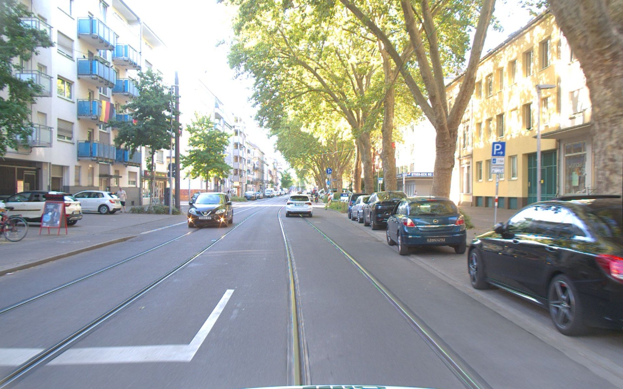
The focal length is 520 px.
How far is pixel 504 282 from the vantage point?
7.90m

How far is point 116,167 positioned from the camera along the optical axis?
44.5 m

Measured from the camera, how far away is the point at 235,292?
812 cm

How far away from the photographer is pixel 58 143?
112 feet

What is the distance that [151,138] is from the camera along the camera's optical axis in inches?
1385

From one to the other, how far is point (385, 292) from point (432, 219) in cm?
507

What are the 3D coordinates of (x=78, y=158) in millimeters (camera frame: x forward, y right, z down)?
(36885, -16749, -2240)

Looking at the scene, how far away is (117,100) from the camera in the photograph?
4467 centimetres

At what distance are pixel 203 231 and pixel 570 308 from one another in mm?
17164

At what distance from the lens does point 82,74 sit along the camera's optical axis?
36867 millimetres

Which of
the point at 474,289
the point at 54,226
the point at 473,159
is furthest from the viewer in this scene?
the point at 473,159

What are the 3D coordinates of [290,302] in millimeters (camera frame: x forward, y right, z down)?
(7431, -368, 1506)

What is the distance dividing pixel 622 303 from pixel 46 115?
33735 millimetres

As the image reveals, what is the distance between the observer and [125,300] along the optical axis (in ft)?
25.2

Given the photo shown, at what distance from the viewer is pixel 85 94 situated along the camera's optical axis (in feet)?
125

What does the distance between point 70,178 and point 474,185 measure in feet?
113

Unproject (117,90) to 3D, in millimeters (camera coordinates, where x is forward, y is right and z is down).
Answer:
(43388, -16463, -7937)

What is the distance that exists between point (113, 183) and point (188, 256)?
3376 cm

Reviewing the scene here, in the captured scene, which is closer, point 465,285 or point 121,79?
point 465,285

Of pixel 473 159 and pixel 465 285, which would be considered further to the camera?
pixel 473 159

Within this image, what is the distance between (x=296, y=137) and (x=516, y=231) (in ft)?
232

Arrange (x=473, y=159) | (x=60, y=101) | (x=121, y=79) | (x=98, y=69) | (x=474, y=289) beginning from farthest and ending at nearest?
(x=473, y=159) > (x=121, y=79) > (x=98, y=69) > (x=60, y=101) > (x=474, y=289)

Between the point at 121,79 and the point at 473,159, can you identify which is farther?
the point at 473,159
